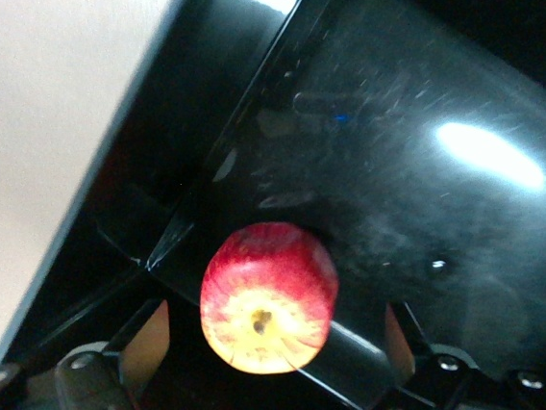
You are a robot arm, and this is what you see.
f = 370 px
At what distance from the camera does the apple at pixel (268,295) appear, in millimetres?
That's 171 millimetres.
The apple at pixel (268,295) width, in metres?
Somewhere near 0.07 metres.
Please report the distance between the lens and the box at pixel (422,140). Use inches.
The box at pixel (422,140) sits about 8 inches away.
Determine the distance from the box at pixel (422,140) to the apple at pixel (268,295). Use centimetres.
It comes to 12 centimetres.
